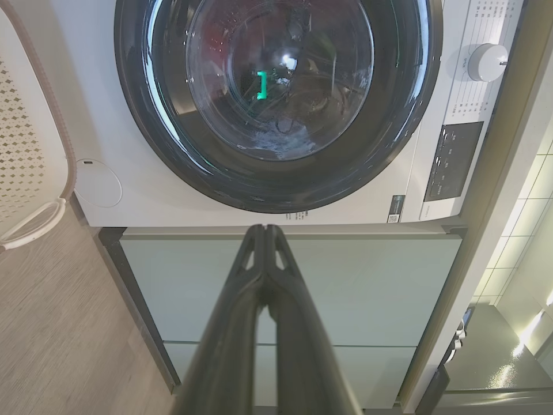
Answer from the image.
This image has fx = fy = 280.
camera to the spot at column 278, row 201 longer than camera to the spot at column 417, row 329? no
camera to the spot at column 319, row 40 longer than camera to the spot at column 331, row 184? no
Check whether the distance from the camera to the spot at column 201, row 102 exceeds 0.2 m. yes
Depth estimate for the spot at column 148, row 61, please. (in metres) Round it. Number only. 0.42
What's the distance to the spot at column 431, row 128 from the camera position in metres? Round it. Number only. 0.47
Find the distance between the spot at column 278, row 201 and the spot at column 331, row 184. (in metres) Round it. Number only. 0.10
